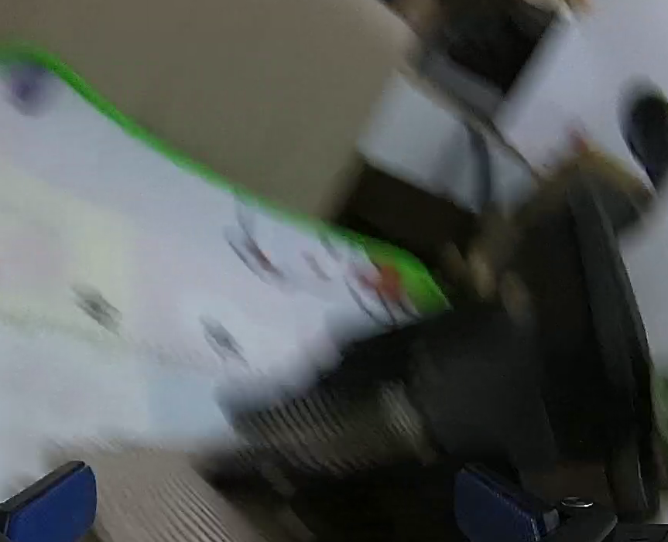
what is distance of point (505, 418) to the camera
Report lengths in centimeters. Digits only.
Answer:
18.4
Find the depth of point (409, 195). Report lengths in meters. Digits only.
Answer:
0.993
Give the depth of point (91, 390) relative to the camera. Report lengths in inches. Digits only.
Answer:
11.3
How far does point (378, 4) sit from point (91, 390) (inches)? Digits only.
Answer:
23.8
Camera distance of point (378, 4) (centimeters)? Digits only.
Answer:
68.8
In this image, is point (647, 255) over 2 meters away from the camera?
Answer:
nope
